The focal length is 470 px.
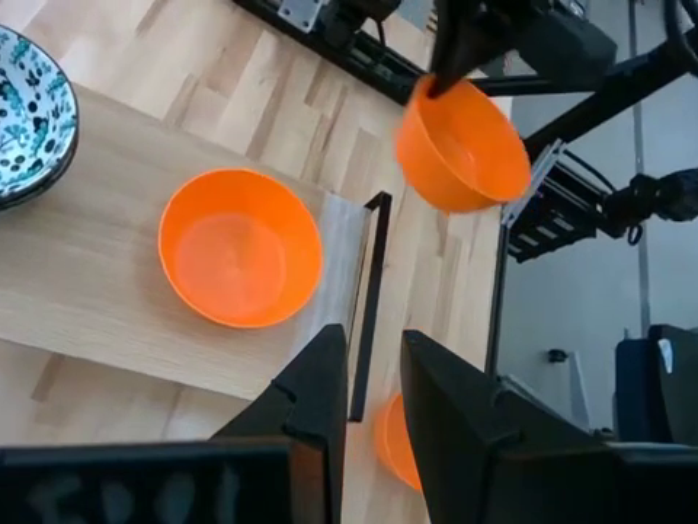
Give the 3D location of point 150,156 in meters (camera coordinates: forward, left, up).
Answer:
(0.366, 0.157, 0.083)

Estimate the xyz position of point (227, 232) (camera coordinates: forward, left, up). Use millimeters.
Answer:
(363, 94, 23)

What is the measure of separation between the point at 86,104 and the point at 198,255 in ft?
0.483

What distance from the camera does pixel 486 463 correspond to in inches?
2.41

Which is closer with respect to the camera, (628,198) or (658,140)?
(628,198)

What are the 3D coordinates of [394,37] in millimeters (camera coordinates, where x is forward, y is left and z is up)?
(796, -76, 379)

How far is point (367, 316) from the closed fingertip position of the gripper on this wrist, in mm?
268

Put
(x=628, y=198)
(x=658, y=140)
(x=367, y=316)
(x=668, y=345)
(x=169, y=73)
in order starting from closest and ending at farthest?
(x=367, y=316), (x=169, y=73), (x=628, y=198), (x=668, y=345), (x=658, y=140)

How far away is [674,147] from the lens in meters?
2.743

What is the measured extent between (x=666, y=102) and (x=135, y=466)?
3605 mm

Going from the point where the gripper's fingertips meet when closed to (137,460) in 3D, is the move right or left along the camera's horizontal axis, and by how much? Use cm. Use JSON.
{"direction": "left", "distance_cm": 2.3}

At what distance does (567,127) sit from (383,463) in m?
0.546

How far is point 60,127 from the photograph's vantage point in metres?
0.287

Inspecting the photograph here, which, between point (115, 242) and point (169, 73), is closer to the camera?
point (115, 242)

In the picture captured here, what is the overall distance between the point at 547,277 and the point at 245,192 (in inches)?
77.15

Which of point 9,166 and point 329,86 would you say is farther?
point 329,86

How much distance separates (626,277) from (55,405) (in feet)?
8.323

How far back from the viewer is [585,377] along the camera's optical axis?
6.455 ft

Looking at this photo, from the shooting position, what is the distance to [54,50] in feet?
1.657

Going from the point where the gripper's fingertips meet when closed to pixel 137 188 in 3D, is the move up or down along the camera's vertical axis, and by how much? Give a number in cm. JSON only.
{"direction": "up", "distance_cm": 7.6}

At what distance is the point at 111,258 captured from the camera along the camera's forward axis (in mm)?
328

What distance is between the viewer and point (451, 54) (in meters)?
0.358

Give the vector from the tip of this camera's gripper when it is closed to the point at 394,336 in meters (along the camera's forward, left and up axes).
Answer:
(0.488, -0.050, -0.075)

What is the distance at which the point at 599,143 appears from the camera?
237.8 centimetres

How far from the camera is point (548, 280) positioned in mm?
2068

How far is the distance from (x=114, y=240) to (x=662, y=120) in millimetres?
3281

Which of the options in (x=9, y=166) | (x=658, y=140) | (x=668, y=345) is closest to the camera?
(x=9, y=166)
